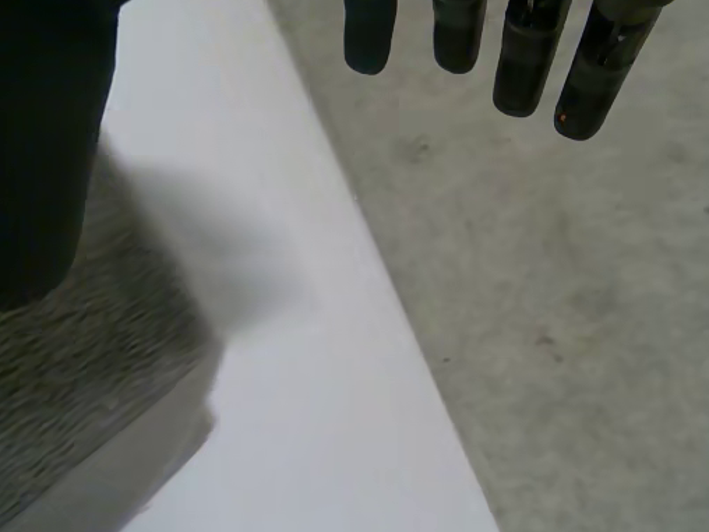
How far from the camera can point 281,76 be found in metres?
0.47

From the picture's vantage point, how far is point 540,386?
488 millimetres

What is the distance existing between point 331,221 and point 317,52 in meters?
0.19

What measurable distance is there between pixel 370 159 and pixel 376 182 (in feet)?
0.07

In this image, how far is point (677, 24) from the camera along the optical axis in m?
0.43

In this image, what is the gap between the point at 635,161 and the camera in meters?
0.45

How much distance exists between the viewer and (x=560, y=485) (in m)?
0.49

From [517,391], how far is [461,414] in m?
0.06

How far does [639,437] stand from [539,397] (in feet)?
0.28

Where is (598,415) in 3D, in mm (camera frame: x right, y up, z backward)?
(210, -129, -475)

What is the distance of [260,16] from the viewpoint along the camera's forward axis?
1.570 feet

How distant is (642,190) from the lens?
445 mm

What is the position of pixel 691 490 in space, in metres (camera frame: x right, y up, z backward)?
(0.281, -0.187, -0.457)

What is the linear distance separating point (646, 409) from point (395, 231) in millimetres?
263

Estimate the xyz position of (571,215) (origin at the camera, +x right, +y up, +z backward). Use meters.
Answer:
(0.183, 0.042, -0.464)

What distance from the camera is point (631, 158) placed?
1.461 ft

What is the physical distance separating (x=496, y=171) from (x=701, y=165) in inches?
6.19

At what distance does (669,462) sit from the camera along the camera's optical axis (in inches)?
18.13
